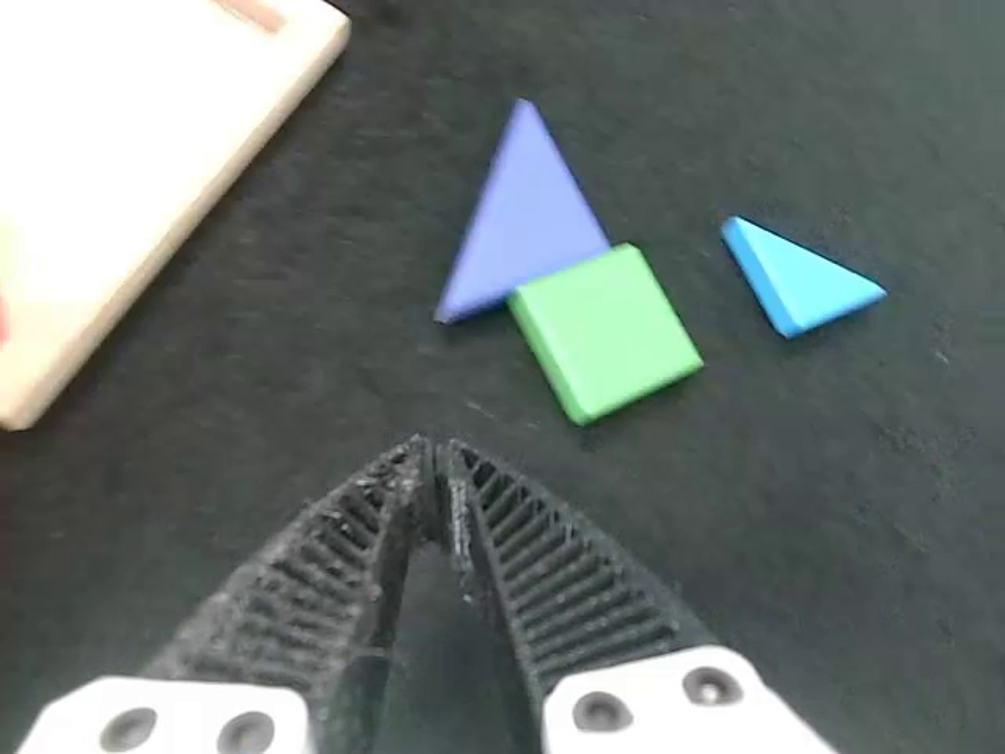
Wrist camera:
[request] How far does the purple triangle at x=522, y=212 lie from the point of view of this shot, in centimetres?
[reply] 17.8 cm.
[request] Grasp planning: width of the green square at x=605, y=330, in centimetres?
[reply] 3.7 cm.
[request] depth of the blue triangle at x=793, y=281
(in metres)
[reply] 0.194 m.
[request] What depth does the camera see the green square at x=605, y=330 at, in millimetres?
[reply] 172 mm.
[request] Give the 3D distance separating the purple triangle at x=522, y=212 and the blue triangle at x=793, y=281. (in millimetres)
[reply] 77 mm.
